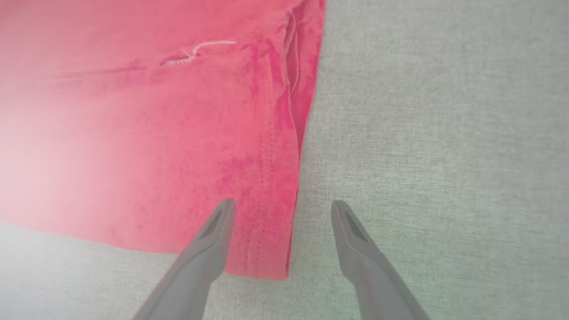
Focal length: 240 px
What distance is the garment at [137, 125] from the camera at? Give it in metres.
Close to 0.138 metres.
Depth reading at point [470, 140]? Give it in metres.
About 0.115 metres from the camera.
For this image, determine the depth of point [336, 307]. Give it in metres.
Roughly 0.111 metres from the viewpoint.
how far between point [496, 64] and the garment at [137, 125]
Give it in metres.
I'd say 0.195 metres.
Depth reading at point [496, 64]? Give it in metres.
0.121 metres.
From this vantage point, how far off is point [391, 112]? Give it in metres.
It's roughly 0.122 metres from the lens.
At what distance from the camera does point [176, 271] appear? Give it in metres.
Maybe 0.068 metres.
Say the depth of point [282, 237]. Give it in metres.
About 0.116 metres from the camera.
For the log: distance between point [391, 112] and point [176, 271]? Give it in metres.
Close to 0.115 metres.
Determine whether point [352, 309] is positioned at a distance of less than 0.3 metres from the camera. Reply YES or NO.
YES.
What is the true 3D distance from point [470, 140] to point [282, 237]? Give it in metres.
Around 0.101 metres.
